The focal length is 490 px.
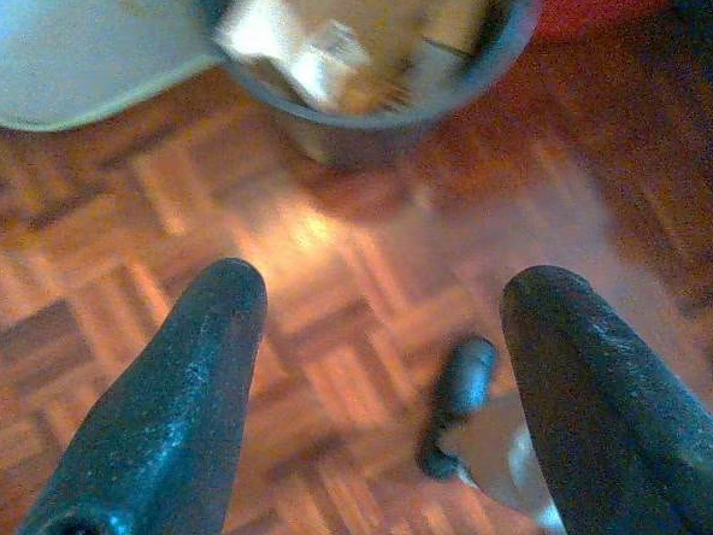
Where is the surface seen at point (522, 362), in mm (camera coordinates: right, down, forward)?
(32, 19, 95)

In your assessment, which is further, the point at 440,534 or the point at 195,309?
the point at 440,534

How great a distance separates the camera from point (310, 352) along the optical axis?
0.65 meters

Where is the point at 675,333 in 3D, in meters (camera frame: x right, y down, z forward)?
(0.433, 0.089, 0.662)

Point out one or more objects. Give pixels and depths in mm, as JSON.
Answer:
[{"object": "wooden floor", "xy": [104, 253], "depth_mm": 646}, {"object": "dark bin", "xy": [370, 62], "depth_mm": 513}]

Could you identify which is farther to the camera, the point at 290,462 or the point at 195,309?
the point at 290,462

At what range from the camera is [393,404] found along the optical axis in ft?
2.15

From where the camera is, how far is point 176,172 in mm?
647

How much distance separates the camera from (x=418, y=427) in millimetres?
651

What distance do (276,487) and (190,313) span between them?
642 millimetres

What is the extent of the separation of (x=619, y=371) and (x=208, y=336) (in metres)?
0.06

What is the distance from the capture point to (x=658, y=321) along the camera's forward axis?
0.66 meters

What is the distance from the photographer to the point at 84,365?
0.65 meters

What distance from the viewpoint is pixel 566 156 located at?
65.4 cm

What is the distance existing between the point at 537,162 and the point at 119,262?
57.6cm

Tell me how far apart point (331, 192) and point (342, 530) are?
451mm

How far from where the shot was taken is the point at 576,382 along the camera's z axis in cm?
7.3
